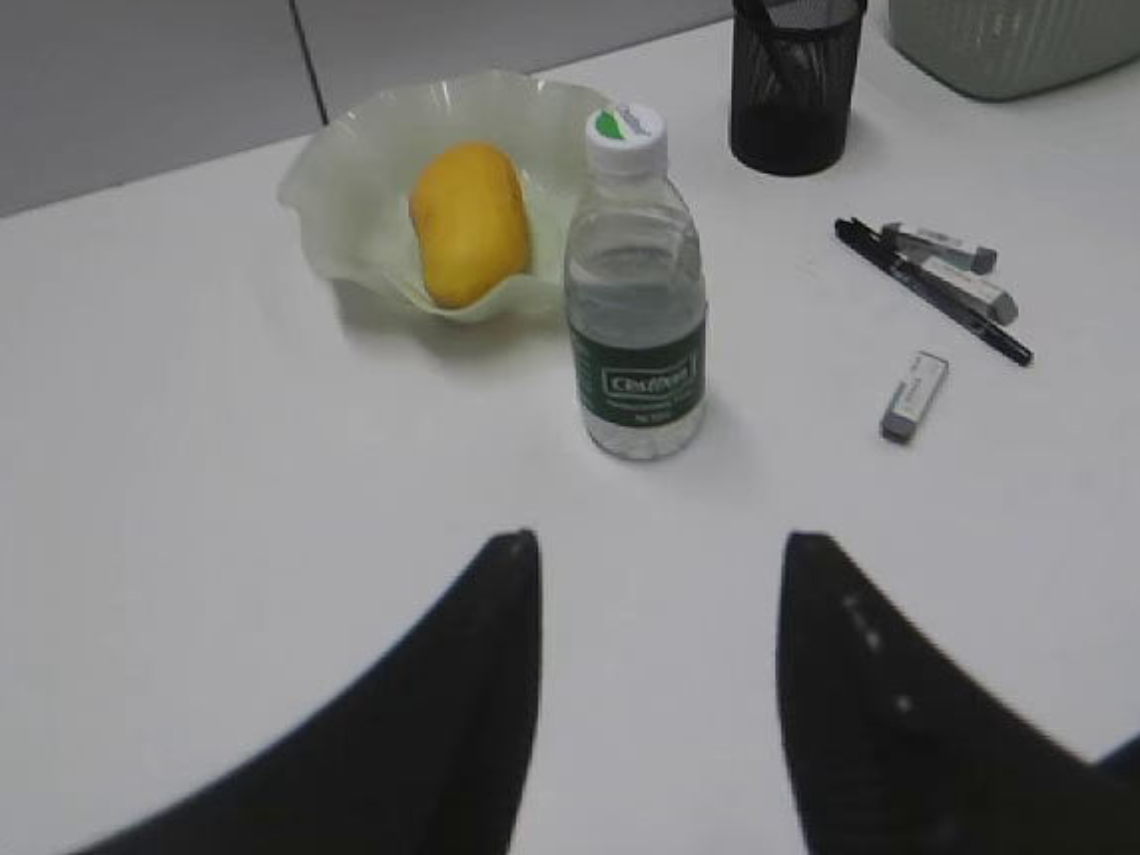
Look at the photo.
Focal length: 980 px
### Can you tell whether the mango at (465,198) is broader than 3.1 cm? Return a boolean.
True

